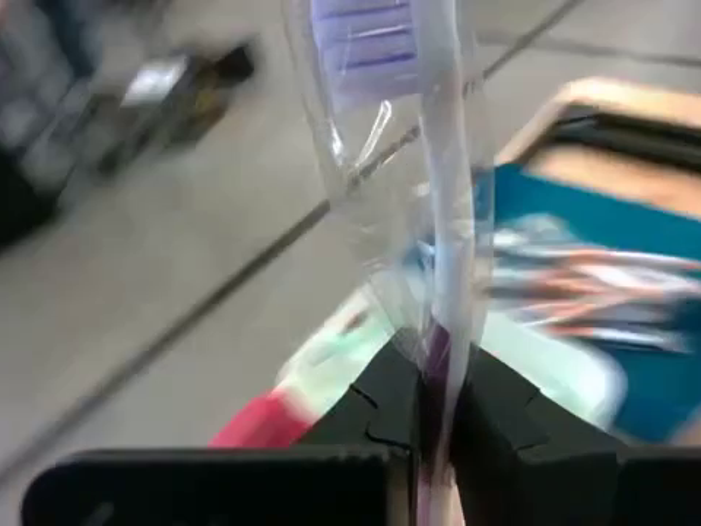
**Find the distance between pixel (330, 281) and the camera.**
~67.5 inches

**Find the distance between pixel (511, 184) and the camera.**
~19.1 inches

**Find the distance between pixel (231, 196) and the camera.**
~88.8 inches

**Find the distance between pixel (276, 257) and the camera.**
~74.0 inches

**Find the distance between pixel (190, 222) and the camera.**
~86.0 inches

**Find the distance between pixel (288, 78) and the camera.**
~120.1 inches

